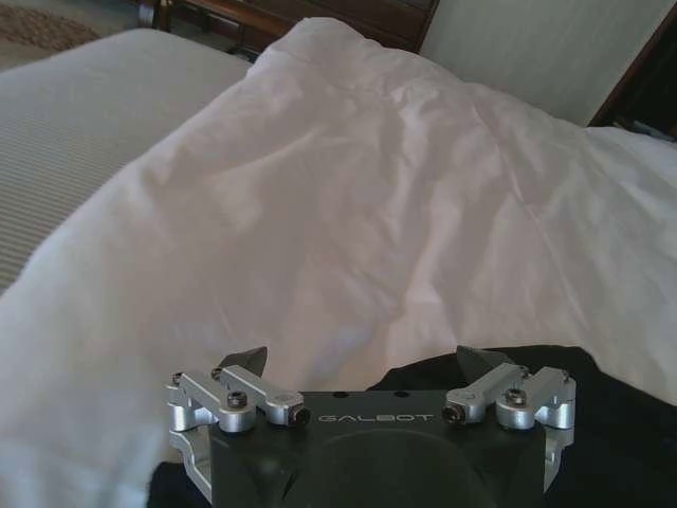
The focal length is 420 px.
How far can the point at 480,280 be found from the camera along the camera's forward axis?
0.43 metres

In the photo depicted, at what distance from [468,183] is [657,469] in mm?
412

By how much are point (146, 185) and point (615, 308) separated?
50.6 centimetres

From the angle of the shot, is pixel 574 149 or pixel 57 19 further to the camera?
pixel 57 19

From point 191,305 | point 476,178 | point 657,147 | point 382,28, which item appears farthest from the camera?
point 382,28

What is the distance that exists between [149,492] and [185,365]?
0.06m

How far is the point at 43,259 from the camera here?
0.810 ft

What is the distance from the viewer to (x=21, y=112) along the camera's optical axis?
27.13 inches

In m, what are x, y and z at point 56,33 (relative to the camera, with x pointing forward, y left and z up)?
(2.051, 1.409, 1.128)

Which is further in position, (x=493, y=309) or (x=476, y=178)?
(x=476, y=178)

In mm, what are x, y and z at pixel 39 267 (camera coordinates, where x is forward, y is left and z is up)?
(240, 175, -4)

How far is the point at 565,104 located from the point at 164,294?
3.74 m

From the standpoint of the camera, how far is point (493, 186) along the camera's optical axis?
0.64m

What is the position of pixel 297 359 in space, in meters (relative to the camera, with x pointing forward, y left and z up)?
(0.283, 0.029, -0.067)

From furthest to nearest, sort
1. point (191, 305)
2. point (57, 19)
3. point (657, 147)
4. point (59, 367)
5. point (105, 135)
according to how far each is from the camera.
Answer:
point (57, 19)
point (657, 147)
point (105, 135)
point (191, 305)
point (59, 367)

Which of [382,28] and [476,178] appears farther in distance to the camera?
[382,28]

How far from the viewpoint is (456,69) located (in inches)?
123.13

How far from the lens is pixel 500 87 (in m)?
3.17

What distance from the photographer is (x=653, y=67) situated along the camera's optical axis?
2.93m

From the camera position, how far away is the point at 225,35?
9.281ft

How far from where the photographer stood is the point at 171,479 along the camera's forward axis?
0.603 ft

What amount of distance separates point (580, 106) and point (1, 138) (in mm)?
3688

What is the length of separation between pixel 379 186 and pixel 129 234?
32.0 cm
